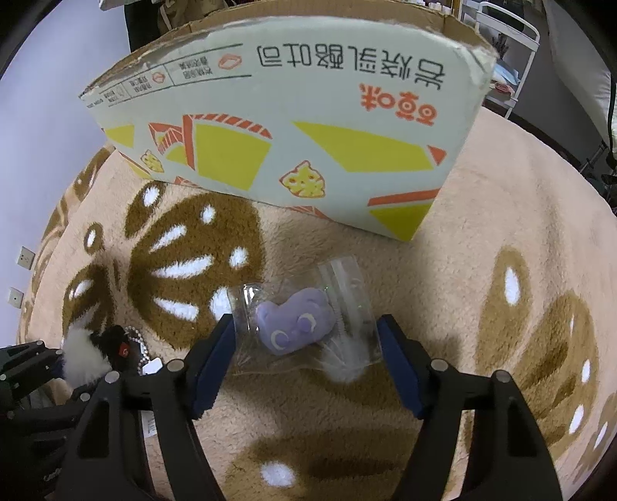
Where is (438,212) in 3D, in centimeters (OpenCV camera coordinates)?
(8.9, -2.9, 14.2)

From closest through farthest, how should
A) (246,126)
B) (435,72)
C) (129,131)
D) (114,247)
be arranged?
(435,72)
(246,126)
(129,131)
(114,247)

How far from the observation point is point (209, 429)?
107mm

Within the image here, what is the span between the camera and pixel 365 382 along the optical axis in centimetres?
11.1

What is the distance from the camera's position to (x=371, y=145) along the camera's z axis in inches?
3.05

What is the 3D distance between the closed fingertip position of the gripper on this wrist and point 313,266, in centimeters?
3.1

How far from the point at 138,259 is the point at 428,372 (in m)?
0.197

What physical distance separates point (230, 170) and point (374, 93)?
0.093 m

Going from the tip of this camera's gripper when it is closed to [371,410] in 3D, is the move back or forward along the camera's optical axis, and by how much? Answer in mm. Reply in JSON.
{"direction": "back", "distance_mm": 25}

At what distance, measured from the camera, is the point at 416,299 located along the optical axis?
12.3cm

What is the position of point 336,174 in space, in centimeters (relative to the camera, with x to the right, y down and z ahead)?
(1.2, -3.6, 10.0)

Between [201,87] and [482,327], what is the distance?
0.626 ft

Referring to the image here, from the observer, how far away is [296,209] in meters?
0.141

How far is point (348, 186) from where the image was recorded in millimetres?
104

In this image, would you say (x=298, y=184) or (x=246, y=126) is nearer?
(x=246, y=126)

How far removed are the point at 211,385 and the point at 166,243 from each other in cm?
11.9

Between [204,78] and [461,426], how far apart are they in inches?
8.41

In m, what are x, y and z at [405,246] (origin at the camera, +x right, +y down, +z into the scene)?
(0.059, -0.006, 0.134)

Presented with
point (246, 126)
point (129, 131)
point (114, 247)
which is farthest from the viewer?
point (114, 247)

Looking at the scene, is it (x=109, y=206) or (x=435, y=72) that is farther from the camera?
(x=109, y=206)

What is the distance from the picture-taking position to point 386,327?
4.01 inches

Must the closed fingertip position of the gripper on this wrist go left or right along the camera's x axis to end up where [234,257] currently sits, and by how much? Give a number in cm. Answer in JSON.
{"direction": "left", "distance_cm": 4.6}

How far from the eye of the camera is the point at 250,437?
105 millimetres

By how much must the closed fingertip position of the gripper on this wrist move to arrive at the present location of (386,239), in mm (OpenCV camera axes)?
(46, -47, 7)

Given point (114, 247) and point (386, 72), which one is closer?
point (386, 72)

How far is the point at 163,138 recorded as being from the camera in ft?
0.365

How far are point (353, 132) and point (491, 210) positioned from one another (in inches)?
5.45
